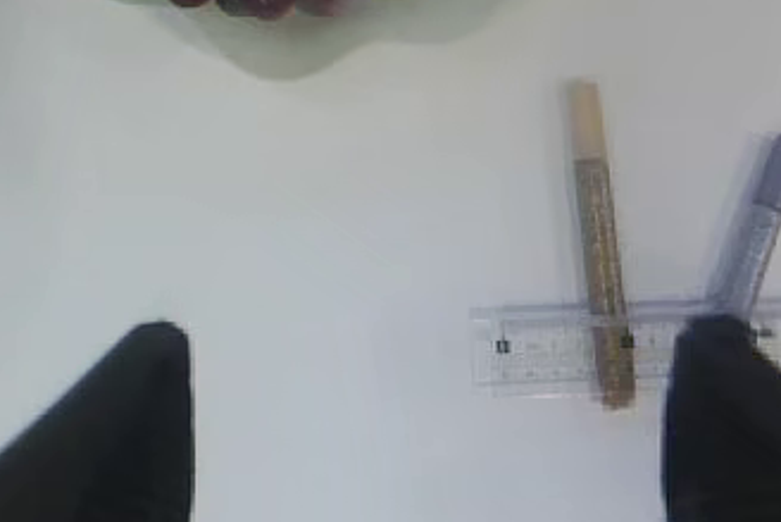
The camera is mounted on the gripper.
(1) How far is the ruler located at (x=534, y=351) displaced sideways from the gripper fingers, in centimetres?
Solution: right by 4.4 centimetres
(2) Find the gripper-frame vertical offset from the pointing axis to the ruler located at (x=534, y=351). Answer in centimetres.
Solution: down by 18.7 centimetres
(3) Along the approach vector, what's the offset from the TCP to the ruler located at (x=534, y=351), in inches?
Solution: about 11.5 inches
